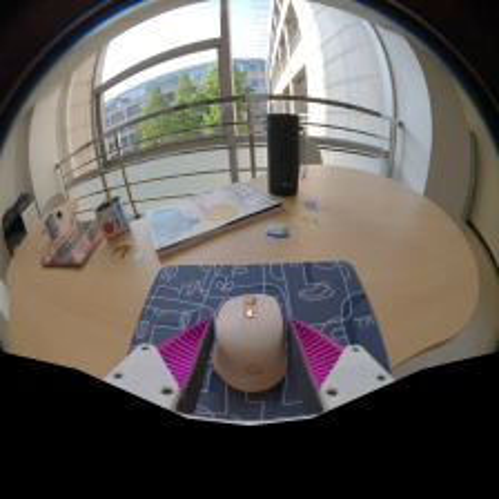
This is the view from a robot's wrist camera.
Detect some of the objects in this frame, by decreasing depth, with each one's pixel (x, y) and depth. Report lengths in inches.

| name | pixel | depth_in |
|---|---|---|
| black cylindrical speaker | [284, 165] | 17.4 |
| white book | [186, 221] | 15.5 |
| yellow sticker | [301, 221] | 15.3 |
| blue sticker | [272, 228] | 14.7 |
| mug | [110, 214] | 13.1 |
| dark blue mouse pad | [328, 297] | 9.3 |

